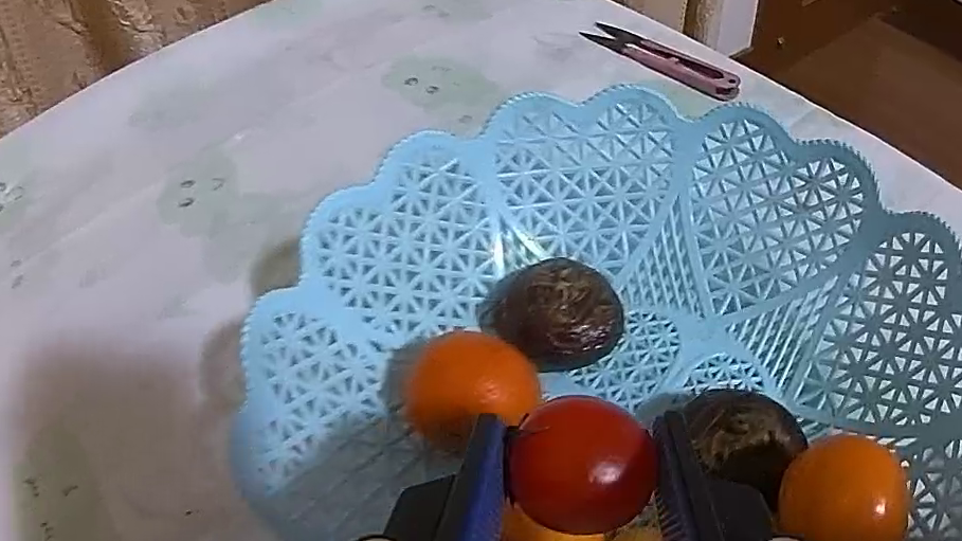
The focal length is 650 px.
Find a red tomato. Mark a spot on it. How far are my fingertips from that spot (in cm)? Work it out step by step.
Where the fingertips would meet: pixel (578, 434), depth ≈ 13.1 cm
Red tomato: pixel (582, 467), depth ≈ 11.0 cm
Ahead = object depth − fingertip depth = 11.0 − 13.1 = -2.1 cm
Right of the fingertips ≈ 0.1 cm
Down from the fingertips ≈ 0.1 cm
Straight-line distance = √(ahead² + right² + down²) = √((-2.1)² + 0.1² + 0.1²) = 2.1 cm
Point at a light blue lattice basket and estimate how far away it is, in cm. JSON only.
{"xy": [799, 223], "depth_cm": 22.3}
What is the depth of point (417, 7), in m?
0.389
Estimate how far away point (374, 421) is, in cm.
18.1
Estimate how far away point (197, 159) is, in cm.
28.8
